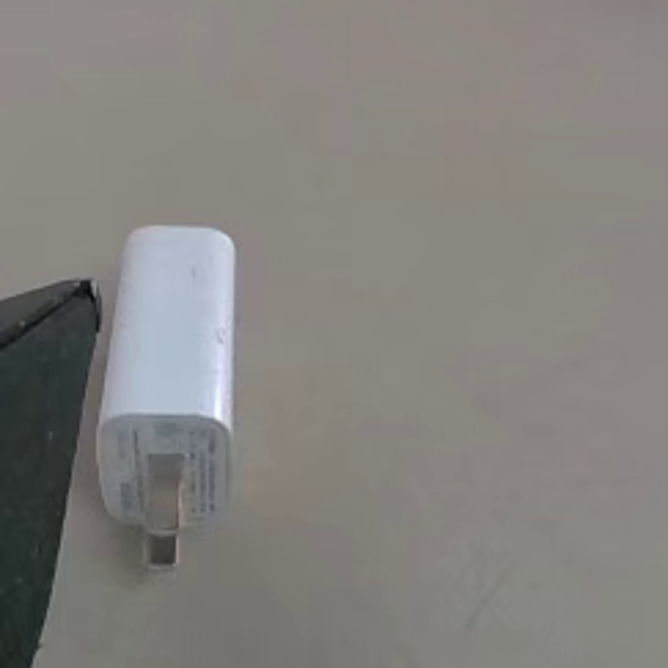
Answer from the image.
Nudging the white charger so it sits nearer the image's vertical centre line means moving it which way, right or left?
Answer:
right
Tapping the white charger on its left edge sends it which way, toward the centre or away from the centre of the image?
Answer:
toward the centre
